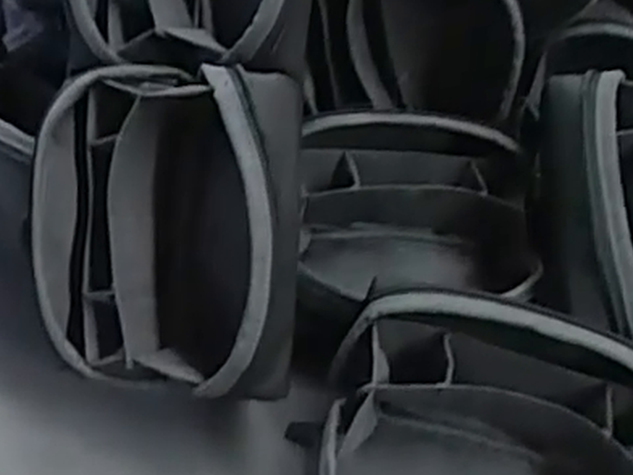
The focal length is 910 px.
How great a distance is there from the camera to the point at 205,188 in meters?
0.47

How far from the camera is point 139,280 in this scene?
47.5cm

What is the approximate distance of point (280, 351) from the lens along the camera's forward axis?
44.6 cm

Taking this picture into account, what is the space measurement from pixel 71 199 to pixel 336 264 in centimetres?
17.8

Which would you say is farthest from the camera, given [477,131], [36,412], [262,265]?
[477,131]

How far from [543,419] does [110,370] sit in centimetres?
23.0

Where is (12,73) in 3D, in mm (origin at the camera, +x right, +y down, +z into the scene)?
(-204, -110, 616)

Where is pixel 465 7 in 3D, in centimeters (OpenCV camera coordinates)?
(9.1, -14.0, 56.5)

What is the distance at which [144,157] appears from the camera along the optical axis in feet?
1.55

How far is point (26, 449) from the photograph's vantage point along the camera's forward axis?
50.7cm

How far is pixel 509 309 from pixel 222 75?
18.2cm

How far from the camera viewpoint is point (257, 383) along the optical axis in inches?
17.66

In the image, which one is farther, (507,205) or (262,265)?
(507,205)

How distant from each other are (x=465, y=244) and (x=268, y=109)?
20.6 cm

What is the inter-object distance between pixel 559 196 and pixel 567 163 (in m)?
0.03

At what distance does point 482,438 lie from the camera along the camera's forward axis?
467 millimetres

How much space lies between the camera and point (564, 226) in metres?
0.52

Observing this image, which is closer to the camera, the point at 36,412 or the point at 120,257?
the point at 120,257

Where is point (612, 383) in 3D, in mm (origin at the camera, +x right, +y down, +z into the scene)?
(145, 72, 442)

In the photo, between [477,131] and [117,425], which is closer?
[117,425]

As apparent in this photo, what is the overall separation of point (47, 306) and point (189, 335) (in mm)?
80

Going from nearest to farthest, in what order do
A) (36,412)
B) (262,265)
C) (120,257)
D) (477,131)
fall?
(262,265), (120,257), (36,412), (477,131)

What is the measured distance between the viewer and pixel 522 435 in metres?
0.47
